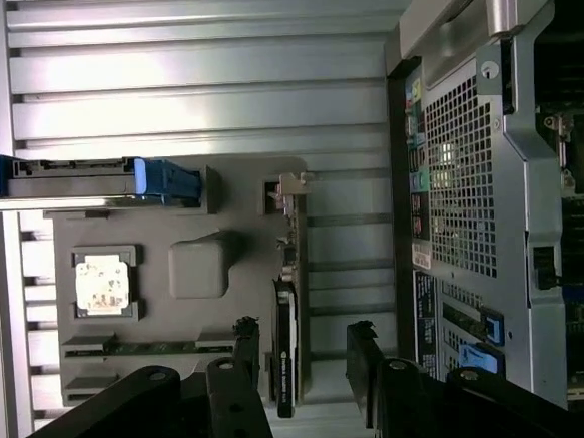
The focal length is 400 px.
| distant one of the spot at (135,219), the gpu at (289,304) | spot at (135,219) |
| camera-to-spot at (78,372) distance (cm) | 33 |
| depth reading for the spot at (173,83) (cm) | 34 |
